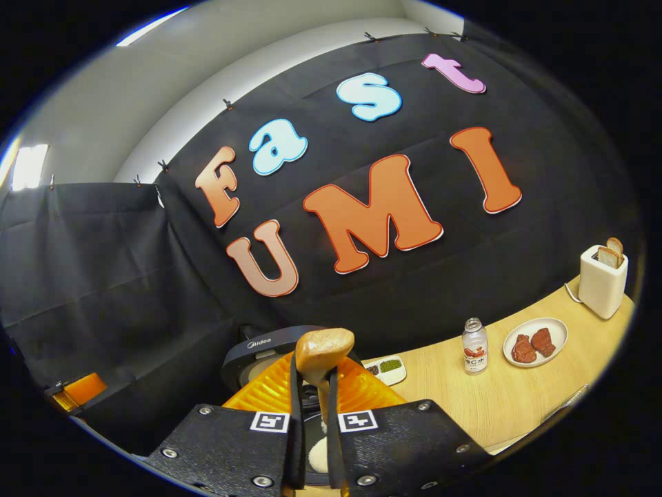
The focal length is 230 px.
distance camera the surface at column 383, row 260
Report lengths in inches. 26.8
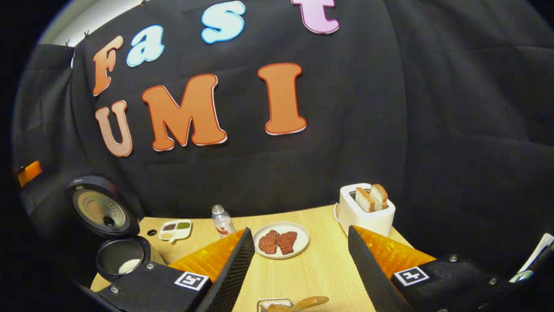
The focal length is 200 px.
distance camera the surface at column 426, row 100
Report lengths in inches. 22.7
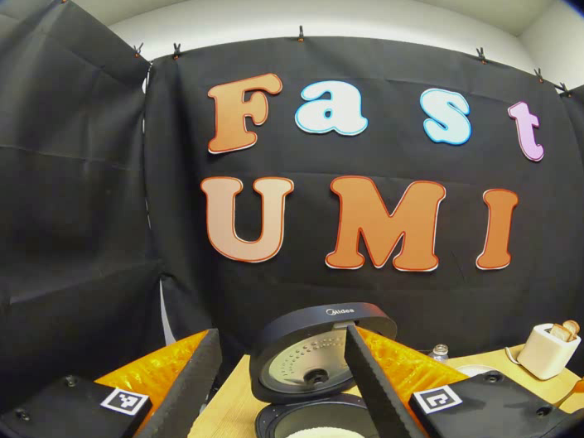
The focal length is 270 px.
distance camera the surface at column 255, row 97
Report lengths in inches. 32.8
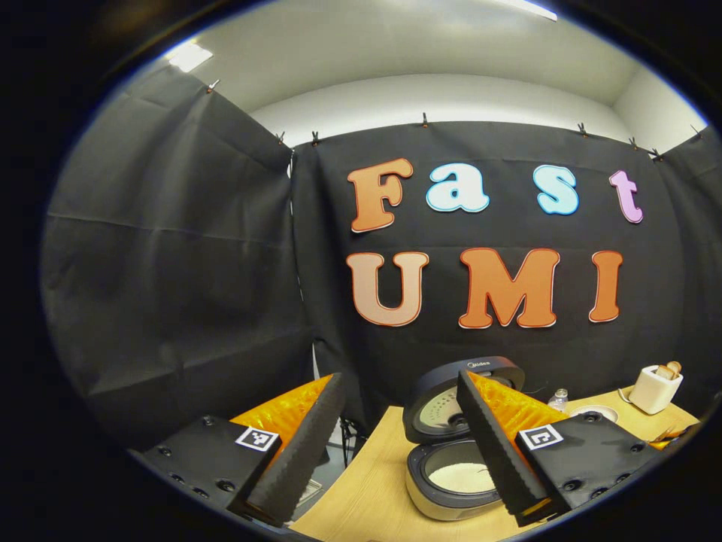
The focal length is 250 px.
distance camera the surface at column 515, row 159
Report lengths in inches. 27.8
